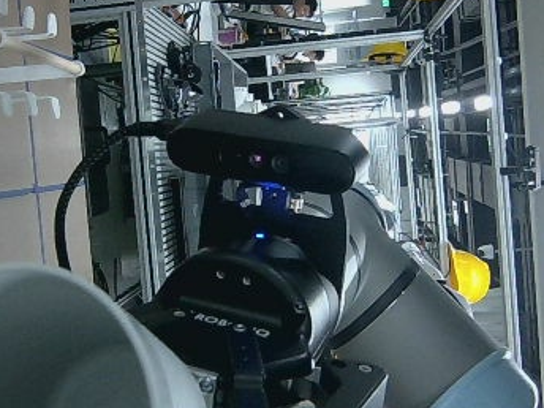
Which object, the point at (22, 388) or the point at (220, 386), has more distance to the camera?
Of the pair the point at (22, 388) and the point at (220, 386), the one farther out is the point at (220, 386).

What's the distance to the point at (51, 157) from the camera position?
Looking through the camera, the point at (51, 157) is about 125.2 centimetres away.

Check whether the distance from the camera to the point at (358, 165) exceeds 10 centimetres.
yes

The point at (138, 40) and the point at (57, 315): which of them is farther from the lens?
Given the point at (138, 40) and the point at (57, 315), the farther one from the lens is the point at (138, 40).

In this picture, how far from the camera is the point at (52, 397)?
The range from the camera to the point at (52, 397) is 21.0 centimetres.

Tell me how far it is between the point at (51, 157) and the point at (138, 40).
The vector from the point at (51, 157) to the point at (138, 40) has a length of 82.2 centimetres.

